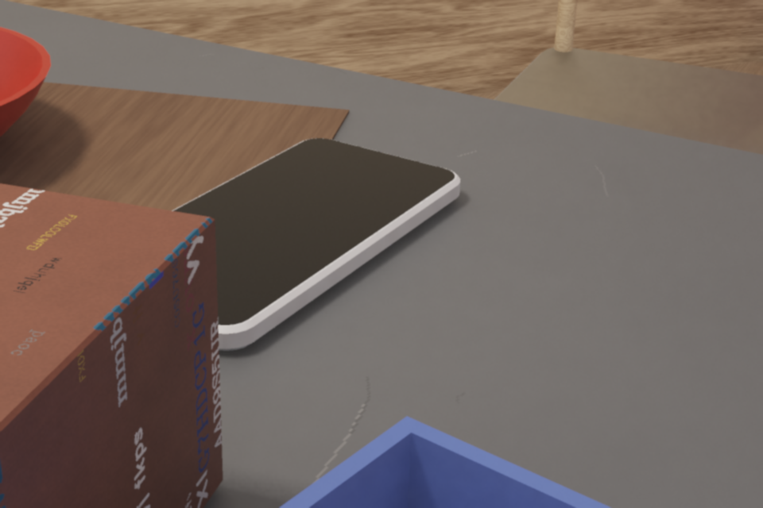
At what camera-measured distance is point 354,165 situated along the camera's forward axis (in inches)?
18.75

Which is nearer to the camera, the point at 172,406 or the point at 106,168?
the point at 172,406

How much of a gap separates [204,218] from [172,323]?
0.026 metres

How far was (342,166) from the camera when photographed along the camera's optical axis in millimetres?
475

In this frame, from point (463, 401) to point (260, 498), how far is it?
0.068 meters

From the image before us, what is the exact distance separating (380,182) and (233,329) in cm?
11.3

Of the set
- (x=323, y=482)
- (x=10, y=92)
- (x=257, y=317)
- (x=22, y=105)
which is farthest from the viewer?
(x=10, y=92)

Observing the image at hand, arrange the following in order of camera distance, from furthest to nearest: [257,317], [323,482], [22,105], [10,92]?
[10,92], [22,105], [257,317], [323,482]

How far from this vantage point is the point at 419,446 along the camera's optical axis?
0.288 m

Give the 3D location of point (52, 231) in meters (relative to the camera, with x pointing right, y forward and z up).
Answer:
(-0.069, 0.275, 0.005)

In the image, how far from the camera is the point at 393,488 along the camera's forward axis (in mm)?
289

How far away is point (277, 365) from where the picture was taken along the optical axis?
1.208 feet

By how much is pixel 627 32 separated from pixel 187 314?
3.135 meters

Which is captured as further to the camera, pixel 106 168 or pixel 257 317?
pixel 106 168

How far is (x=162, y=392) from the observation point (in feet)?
0.892

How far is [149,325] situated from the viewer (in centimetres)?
26.0

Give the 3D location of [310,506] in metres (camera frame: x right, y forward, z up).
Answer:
(-0.014, 0.263, -0.051)

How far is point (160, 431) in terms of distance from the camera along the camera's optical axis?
274 mm

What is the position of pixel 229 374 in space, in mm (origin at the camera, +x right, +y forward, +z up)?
(-42, 363, -34)

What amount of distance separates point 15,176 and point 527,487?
0.276 metres

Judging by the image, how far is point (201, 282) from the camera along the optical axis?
0.929 feet

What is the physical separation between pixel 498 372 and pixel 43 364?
169mm
